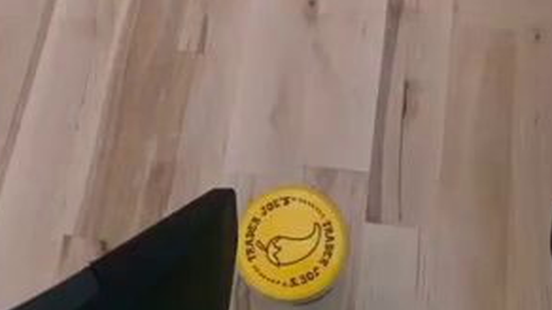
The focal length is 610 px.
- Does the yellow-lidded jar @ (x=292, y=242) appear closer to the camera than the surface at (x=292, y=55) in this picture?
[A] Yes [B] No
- [A]
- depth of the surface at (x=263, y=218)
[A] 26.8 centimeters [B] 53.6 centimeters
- [A]
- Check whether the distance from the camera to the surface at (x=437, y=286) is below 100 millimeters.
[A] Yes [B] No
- [B]
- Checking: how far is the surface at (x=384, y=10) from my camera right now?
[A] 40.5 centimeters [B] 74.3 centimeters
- [A]
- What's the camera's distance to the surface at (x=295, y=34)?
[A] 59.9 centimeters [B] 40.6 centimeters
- [B]
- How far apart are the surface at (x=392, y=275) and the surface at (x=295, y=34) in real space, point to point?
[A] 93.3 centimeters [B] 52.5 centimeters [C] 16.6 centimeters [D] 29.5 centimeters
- [C]
